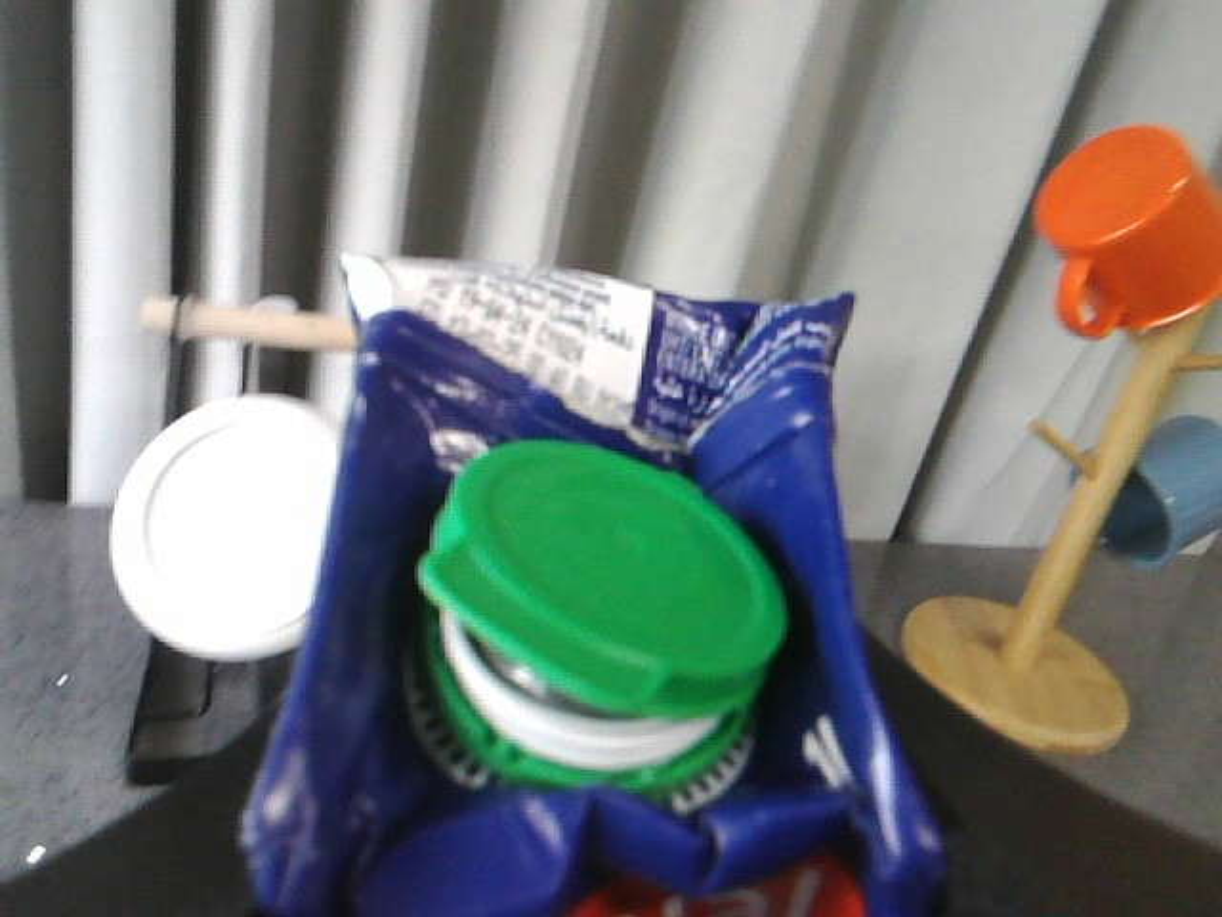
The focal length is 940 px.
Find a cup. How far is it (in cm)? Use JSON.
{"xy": [1131, 211], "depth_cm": 41.9}
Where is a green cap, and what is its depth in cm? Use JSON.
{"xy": [587, 562], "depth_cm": 7.5}
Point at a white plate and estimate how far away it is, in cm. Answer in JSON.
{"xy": [218, 524], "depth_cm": 31.3}
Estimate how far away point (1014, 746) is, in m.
0.078
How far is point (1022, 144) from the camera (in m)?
0.567
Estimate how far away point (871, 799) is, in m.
0.072
